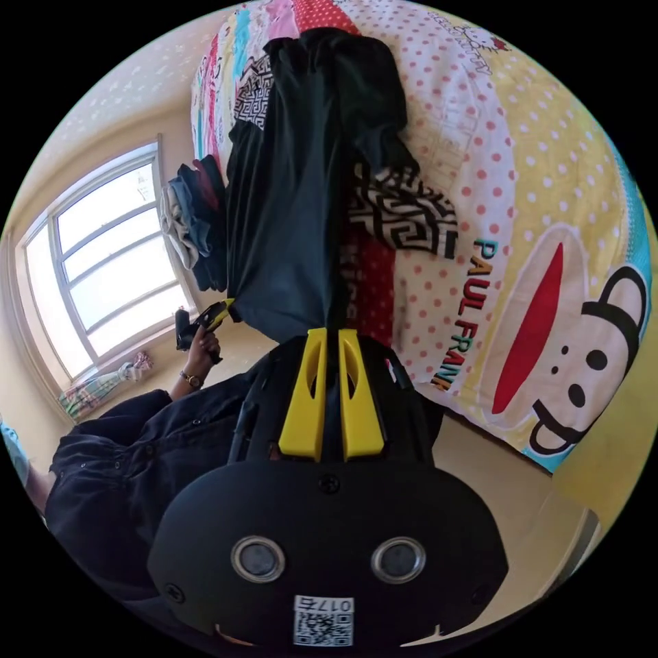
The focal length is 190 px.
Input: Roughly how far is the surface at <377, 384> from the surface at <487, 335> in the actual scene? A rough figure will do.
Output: 12cm
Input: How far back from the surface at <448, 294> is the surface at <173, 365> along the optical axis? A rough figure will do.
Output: 119cm
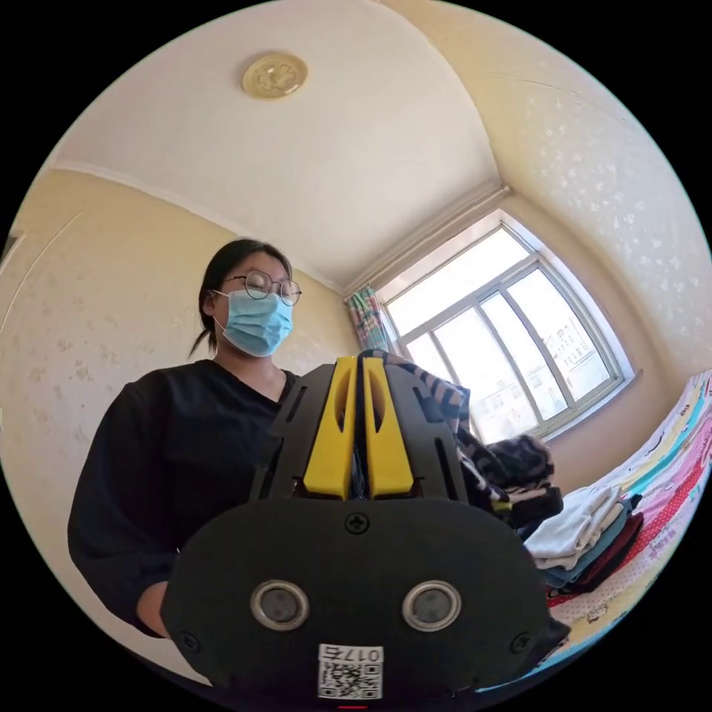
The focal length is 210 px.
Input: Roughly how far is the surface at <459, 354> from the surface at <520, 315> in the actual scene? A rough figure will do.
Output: 59cm
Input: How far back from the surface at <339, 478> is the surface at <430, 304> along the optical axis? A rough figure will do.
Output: 175cm
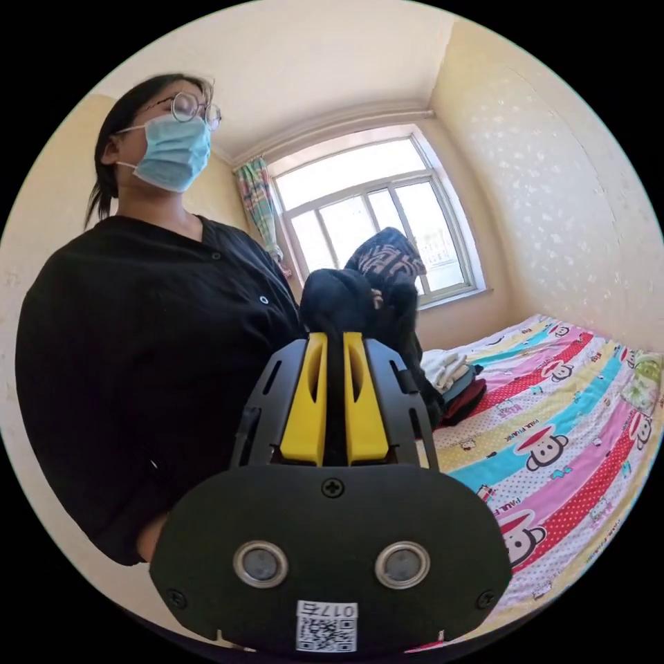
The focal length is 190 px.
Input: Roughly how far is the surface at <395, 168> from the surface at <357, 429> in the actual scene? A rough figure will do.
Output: 214cm
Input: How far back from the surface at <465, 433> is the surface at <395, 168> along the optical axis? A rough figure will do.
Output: 82cm
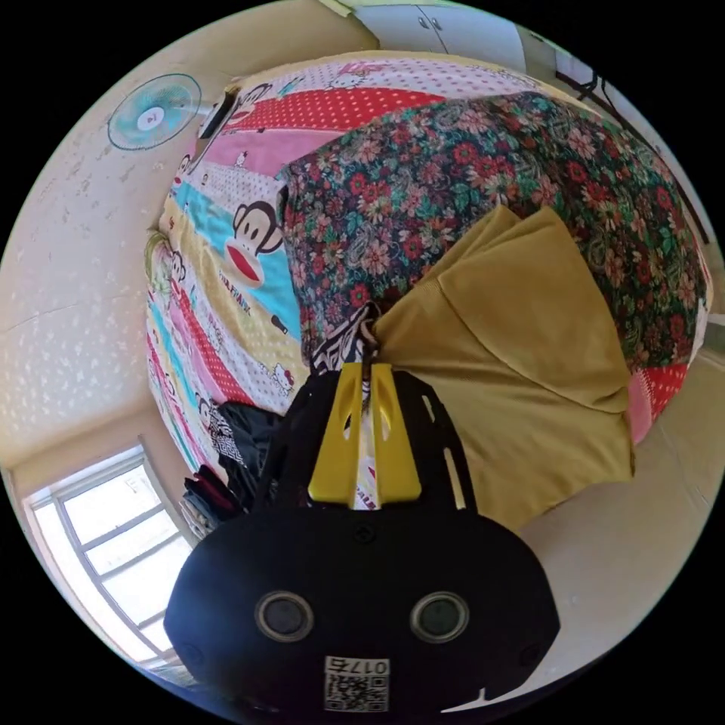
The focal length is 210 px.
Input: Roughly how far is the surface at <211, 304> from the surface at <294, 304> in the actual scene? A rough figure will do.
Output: 27cm
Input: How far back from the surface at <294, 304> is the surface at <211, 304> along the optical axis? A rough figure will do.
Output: 12cm
